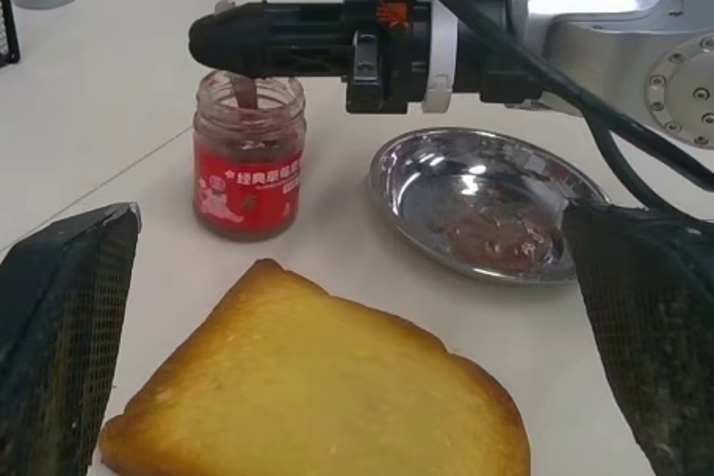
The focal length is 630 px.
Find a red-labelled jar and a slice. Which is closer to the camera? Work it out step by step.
Red-labelled jar: at (246, 147), depth: about 29.7 cm
Slice: at (309, 417), depth: about 22.8 cm
Compare the depths: 22.8 < 29.7
Closer to the camera: slice
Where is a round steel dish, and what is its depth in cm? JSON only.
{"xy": [479, 198], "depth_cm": 37.9}
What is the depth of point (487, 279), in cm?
30.9
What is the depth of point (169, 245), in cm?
32.8
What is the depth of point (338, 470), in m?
0.211
